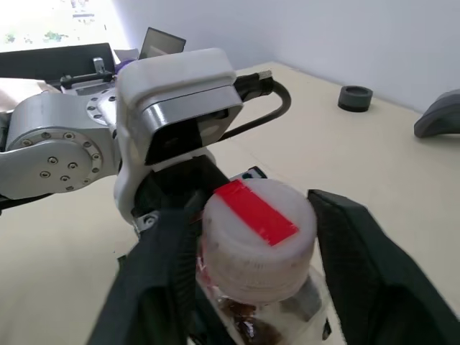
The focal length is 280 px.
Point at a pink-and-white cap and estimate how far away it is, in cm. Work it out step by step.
Position in the image: (258, 228)
Edge pixels: (259, 179), (259, 304)
Size in pixels = 304 − 179 = 125 px
True size ≈ 4.3 cm
Depth = focal length × true size / size in pixels = 280 × 4.3 / 125 = 9.6 cm
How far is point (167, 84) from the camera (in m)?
0.106
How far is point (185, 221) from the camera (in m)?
0.087
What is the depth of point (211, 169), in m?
0.162
